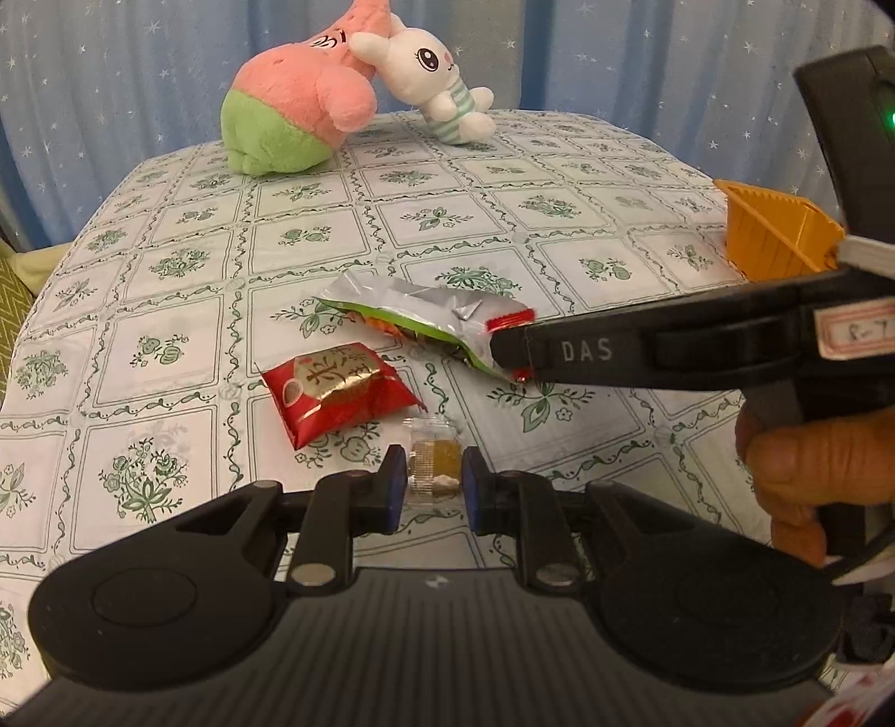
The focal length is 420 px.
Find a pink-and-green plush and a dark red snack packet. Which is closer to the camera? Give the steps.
Pink-and-green plush: pixel (293, 102), depth ≈ 30.6 cm
Dark red snack packet: pixel (340, 387), depth ≈ 16.3 cm
Depths: 16.3 < 30.6
Closer: dark red snack packet
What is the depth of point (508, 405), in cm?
19.7
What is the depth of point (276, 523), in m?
0.086
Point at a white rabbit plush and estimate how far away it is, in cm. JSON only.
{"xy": [411, 61], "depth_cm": 34.9}
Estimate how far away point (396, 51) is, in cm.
34.3
